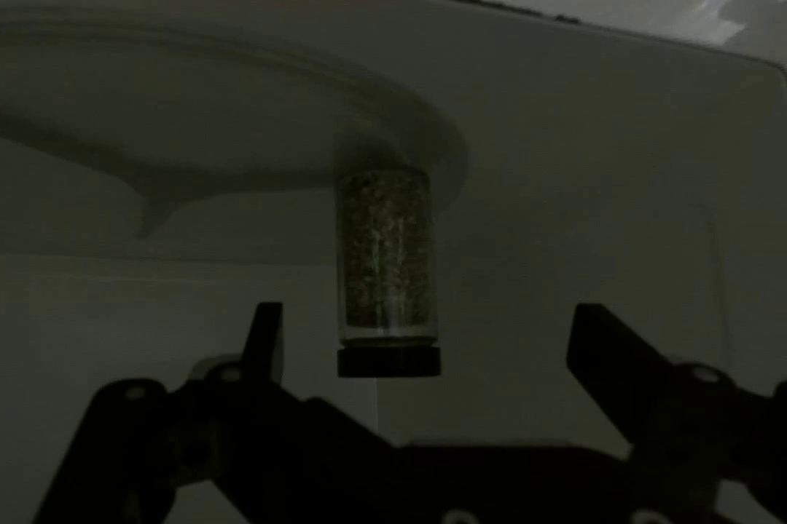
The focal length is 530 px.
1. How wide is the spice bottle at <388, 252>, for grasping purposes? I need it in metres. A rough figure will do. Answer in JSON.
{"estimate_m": 0.04}
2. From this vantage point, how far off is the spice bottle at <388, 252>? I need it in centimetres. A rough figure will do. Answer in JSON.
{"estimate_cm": 22}
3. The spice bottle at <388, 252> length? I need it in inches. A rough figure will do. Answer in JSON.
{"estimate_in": 3}
